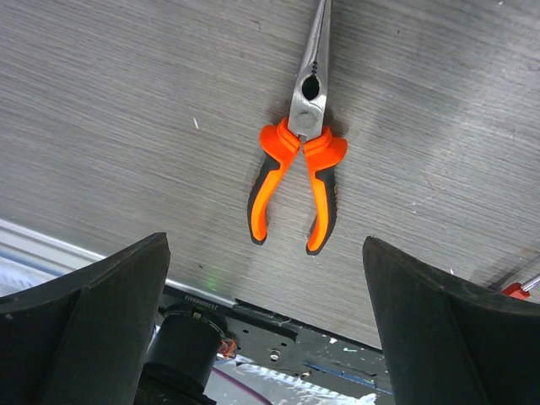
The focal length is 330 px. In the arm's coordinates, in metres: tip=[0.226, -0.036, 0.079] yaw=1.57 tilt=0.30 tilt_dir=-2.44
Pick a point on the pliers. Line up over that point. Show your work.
Pliers: pixel (280, 139)
Going straight down, the gripper lands at: (284, 179)
Gap right in the image: about -0.003 m
Gap up in the image: about 0.026 m
Image right, in the arm's axes = (cos(yaw), sin(yaw)) = (cos(1.57), sin(1.57)) = (0.001, 1.000)
Image up, in the arm's axes = (-sin(yaw), cos(yaw)) = (-1.000, 0.001)
Move = gap right * image right + gap up * image up = -0.003 * (0.001, 1.000) + 0.026 * (-1.000, 0.001) = (-0.026, -0.003) m
Goal = tip + move = (0.226, -0.036) + (-0.026, -0.003) = (0.200, -0.039) m
Length of the move = sqrt((-0.026)^2 + (-0.003)^2) = 0.026 m
Already lined up (within 0.02 m)? 0.026 >= 0.02, so no
